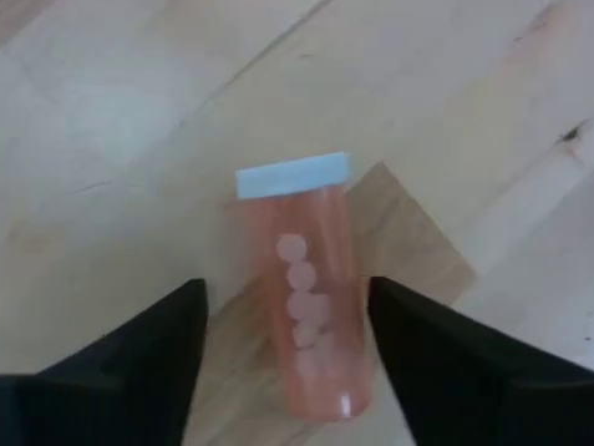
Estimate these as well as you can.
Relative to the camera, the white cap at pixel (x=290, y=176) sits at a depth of 3.8 in.
